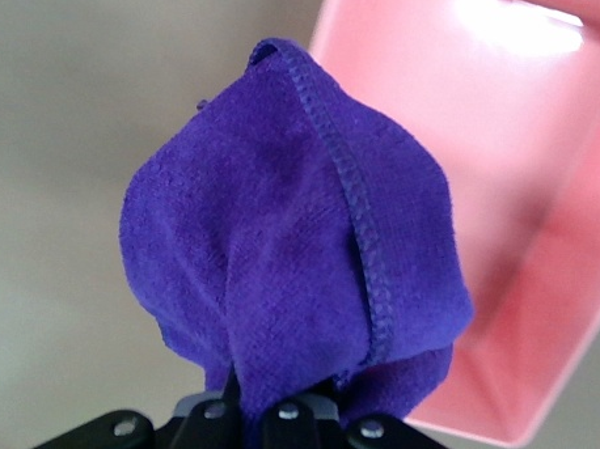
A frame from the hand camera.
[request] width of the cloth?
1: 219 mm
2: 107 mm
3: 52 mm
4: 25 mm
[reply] 2
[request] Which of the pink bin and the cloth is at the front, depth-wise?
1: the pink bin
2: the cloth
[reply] 2
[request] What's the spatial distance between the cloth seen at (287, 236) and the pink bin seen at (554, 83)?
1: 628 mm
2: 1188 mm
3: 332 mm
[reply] 3
